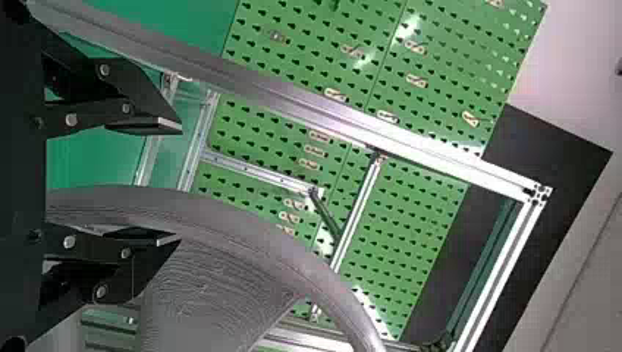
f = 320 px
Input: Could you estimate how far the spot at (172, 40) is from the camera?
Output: about 8.3 in
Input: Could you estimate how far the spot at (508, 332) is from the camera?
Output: about 58.0 in
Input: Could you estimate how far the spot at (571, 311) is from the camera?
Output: about 60.8 in
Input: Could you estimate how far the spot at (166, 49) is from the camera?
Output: about 8.4 in
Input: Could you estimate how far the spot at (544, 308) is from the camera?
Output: about 60.9 in
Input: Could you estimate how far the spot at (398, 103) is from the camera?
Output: about 43.4 in
